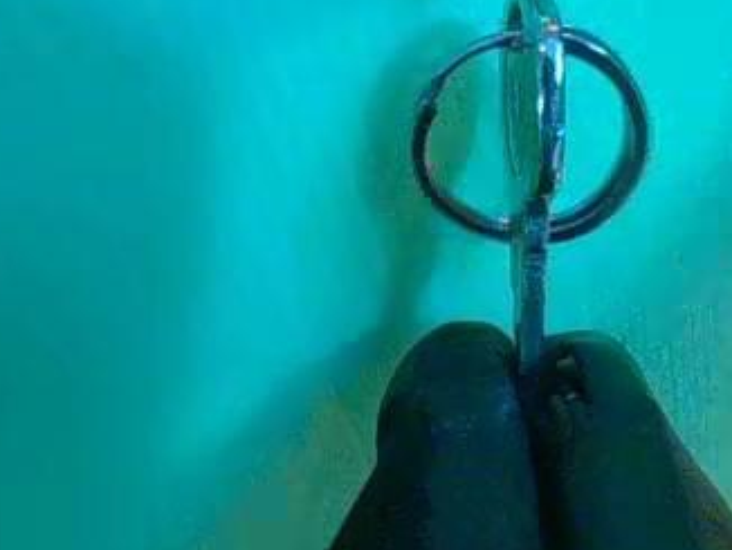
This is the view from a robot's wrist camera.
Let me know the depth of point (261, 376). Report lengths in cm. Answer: 9.4 centimeters.
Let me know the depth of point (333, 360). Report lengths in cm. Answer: 9.9 centimeters.
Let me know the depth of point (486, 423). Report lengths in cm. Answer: 8.0 centimeters.
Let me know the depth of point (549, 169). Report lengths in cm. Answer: 9.1 centimeters.
